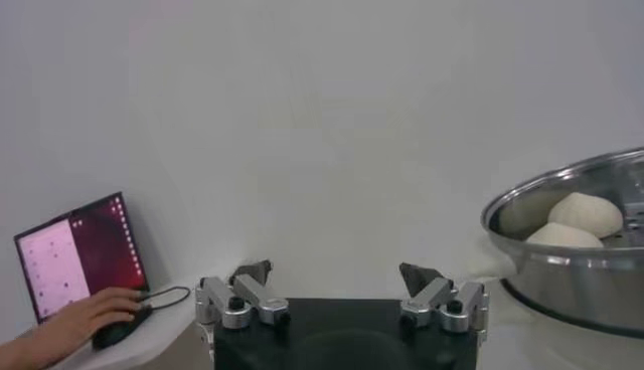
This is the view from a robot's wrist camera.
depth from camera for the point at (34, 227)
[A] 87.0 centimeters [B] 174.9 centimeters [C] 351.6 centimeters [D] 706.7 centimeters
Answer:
[A] 87.0 centimeters
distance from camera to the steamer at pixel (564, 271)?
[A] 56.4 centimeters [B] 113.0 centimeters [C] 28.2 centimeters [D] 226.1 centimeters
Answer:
[C] 28.2 centimeters
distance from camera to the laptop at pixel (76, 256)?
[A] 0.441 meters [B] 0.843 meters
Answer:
[B] 0.843 meters
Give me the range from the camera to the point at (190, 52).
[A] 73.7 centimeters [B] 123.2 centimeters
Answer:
[A] 73.7 centimeters
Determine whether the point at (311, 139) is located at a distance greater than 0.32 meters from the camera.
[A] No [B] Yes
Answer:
[B] Yes
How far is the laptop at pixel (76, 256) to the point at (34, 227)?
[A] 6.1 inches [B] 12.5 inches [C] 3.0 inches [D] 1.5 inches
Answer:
[A] 6.1 inches
